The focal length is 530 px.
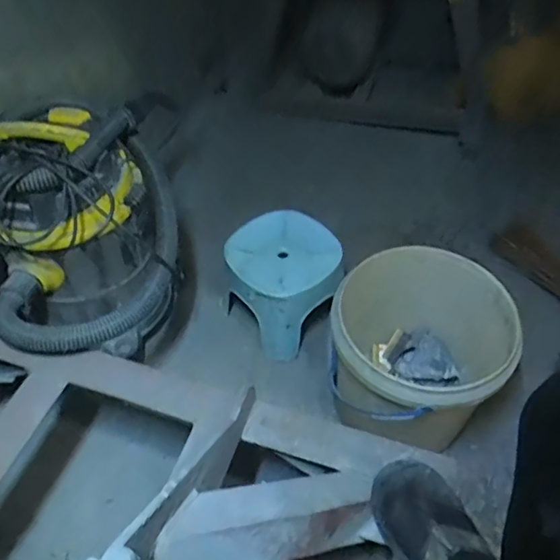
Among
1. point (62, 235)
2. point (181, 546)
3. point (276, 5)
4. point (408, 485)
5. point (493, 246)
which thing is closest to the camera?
point (181, 546)

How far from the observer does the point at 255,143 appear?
5.306 feet

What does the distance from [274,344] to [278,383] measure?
0.079 meters

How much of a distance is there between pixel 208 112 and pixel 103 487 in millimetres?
1123

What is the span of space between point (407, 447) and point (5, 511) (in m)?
0.704

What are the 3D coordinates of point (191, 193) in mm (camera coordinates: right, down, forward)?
(-234, -229, 1407)

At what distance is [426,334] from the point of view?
0.979m

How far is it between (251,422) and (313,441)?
8.8cm

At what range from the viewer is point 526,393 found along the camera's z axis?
96.4cm

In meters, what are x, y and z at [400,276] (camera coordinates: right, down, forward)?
(0.207, -0.006, 0.919)

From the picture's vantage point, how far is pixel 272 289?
38.40 inches

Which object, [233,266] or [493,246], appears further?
[493,246]

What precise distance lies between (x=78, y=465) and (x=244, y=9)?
1172mm

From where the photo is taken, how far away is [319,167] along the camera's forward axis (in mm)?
1572

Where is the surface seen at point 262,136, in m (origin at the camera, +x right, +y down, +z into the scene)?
(-0.054, -0.432, 1.603)

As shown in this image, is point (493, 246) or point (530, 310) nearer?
point (530, 310)

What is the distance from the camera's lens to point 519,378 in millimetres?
976

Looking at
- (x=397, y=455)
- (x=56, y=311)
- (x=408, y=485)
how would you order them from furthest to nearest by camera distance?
(x=56, y=311), (x=397, y=455), (x=408, y=485)

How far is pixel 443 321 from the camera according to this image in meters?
0.944

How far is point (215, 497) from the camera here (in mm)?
572

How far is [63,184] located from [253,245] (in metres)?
0.369

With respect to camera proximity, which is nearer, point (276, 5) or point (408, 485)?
point (408, 485)

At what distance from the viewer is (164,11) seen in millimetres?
1496
